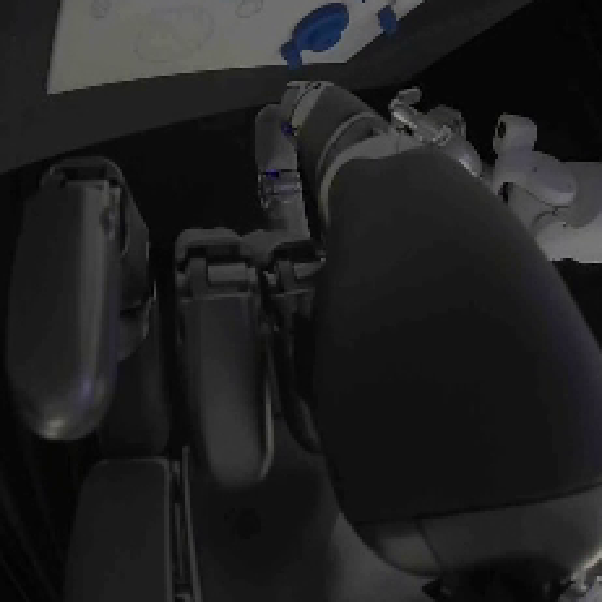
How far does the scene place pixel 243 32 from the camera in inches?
10.39

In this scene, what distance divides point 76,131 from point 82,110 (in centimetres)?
3.3

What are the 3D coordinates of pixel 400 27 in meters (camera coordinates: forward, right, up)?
(0.405, 0.133, 0.302)

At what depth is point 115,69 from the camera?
0.746 feet

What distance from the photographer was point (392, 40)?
446 mm

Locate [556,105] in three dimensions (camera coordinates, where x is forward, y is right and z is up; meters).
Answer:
(0.825, 0.805, 0.463)

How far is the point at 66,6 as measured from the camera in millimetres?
145

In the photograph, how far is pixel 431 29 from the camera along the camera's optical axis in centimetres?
46.6

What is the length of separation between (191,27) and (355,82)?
1.445 ft

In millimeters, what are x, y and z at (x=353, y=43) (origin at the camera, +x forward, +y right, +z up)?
(395, 62, 267)

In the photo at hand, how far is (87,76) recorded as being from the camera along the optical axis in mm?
215

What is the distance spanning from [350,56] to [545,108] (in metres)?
0.822

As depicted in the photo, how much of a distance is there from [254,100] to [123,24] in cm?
28.2

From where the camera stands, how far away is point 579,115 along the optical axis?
0.816 m

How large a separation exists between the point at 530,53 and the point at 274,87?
911 mm

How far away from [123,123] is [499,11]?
0.662m

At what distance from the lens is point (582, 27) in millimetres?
731

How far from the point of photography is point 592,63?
758 millimetres
